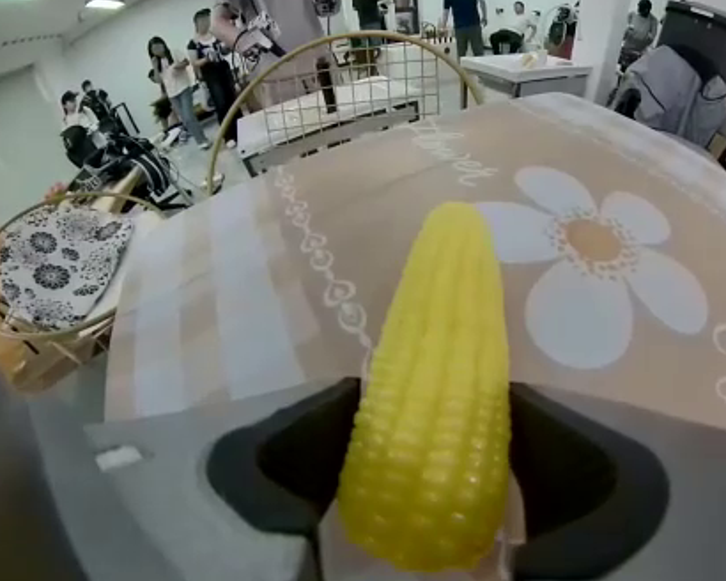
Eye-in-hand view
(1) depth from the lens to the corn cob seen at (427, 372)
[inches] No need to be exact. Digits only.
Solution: 4
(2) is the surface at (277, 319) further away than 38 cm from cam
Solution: no
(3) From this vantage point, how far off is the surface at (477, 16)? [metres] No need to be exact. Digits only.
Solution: 2.26
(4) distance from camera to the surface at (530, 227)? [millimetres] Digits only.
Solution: 155
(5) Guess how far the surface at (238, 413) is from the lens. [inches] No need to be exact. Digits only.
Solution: 5
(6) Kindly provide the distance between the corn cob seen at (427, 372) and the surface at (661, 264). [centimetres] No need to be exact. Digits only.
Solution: 18
